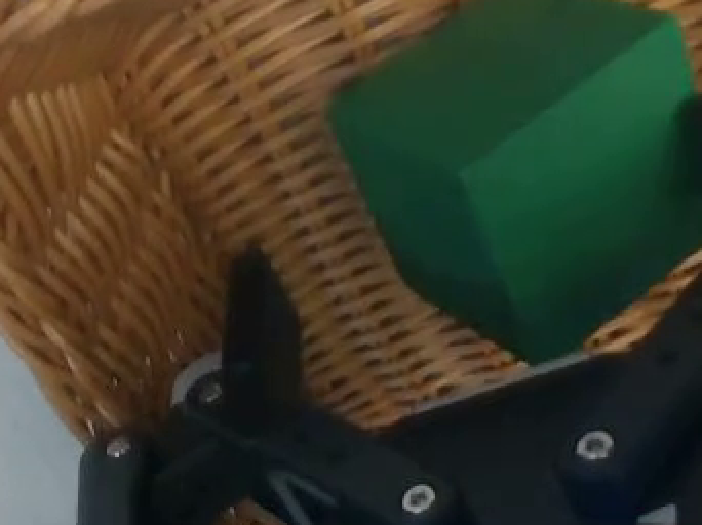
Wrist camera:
1. Which sits in front relative to the camera, point (216,124) or point (29,409)? Tell me briefly.
Looks like point (216,124).
2. Give the depth of point (66,62) relative to the camera. (Unit: metres) A rough figure will do. Answer in a sentence.
Point (66,62) sits about 0.25 m away.
3. Estimate how far from the lens point (602,179) is. (Unit: metres) A rough figure will do. Tell me briefly.
Depth: 0.22 m.
4. Find the depth of point (425,316). (Unit: metres) A rough figure will do. Tell me briefly.
Estimated at 0.31 m.
5. Report the depth value at point (257,214). (Unit: metres) A rough figure will do. Tell me briefly.
About 0.30 m from the camera.
